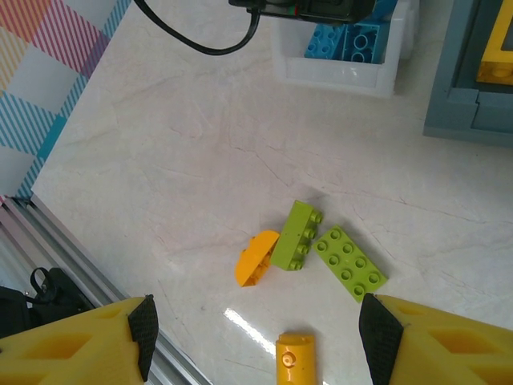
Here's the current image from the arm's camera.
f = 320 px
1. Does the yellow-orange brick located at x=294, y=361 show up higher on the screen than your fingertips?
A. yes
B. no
B
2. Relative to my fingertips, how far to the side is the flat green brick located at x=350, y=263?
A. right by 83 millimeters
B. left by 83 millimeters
A
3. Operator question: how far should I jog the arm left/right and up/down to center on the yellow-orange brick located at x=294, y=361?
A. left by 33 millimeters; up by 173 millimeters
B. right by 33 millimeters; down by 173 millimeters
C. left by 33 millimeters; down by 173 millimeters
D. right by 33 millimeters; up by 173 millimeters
B
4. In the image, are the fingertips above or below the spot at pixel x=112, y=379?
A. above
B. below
A
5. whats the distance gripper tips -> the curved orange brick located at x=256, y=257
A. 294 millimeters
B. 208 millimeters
B
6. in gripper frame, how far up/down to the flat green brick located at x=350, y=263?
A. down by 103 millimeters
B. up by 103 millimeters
A
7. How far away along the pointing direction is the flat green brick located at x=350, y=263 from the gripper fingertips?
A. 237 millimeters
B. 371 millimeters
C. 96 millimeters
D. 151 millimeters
D
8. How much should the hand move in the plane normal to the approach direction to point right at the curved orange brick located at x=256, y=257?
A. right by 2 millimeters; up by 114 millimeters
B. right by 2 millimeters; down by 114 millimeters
B
